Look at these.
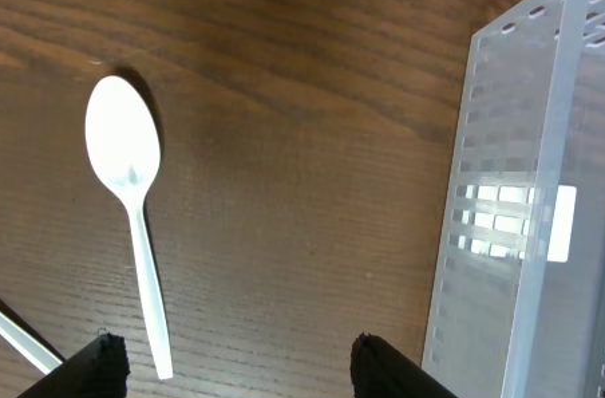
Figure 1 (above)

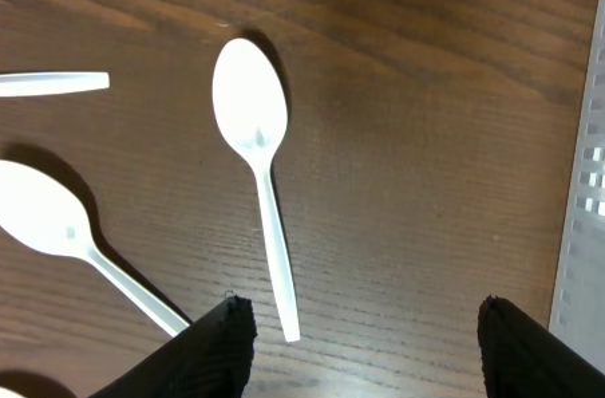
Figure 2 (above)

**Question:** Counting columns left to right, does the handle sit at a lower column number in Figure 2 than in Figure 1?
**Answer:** no

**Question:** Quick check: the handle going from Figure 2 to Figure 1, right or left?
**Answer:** left

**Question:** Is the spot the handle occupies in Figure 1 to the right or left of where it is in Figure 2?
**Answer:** left

